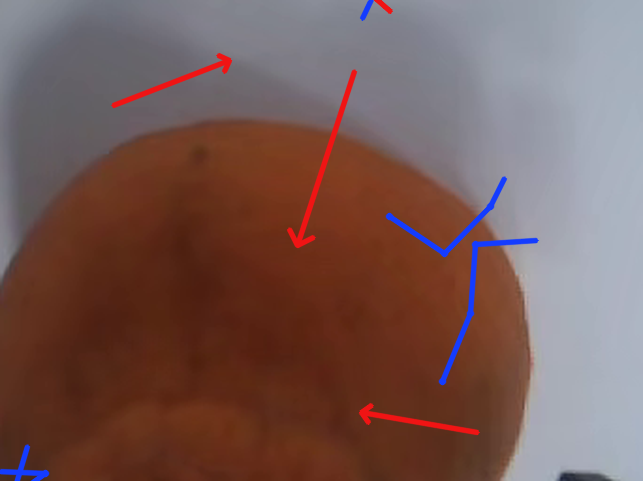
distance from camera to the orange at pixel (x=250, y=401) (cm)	12
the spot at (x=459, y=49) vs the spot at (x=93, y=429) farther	spot at (x=459, y=49)
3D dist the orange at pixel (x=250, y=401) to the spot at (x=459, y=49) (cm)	7
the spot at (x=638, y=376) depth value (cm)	18
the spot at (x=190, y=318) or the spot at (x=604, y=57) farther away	spot at (x=604, y=57)
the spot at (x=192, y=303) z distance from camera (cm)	13
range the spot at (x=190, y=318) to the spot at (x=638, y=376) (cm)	9
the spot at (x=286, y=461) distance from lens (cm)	12
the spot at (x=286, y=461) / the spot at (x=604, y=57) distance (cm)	9
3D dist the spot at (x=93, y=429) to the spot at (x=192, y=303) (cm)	2
